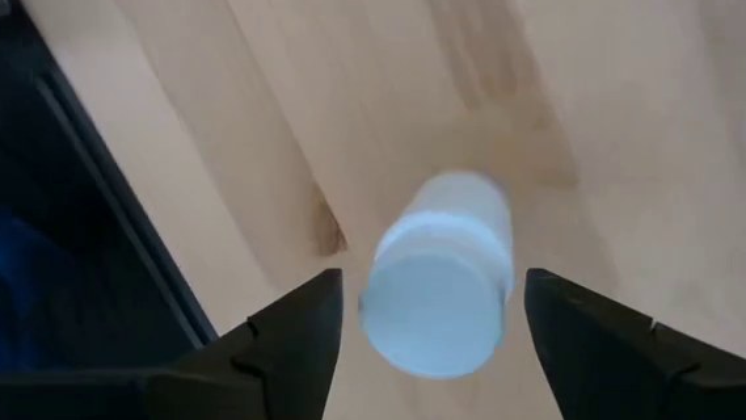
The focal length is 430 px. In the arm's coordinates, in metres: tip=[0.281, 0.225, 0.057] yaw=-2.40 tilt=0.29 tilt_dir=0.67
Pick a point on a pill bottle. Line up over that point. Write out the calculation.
Pill bottle: pixel (438, 289)
Going straight down, the gripper lands at: (432, 284)
Error right in the image ≈ 0.003 m
Error up in the image ≈ 0.005 m
Image right, in the arm's axes = (cos(yaw), sin(yaw)) = (cos(-2.40), sin(-2.40)) = (-0.737, -0.675)
Image up, in the arm's axes = (-sin(yaw), cos(yaw)) = (0.675, -0.737)
Move = error right × image right + error up × image up = 0.003 × (-0.737, -0.675) + 0.005 × (0.675, -0.737) = (0.001, -0.006) m
New position = tip + move = (0.281, 0.225) + (0.001, -0.006) = (0.282, 0.219) m
Distance to move = √(0.001² + (-0.006)²) = 0.006 m
Lined up already (within 0.02 m)? 0.006 < 0.02, so yes
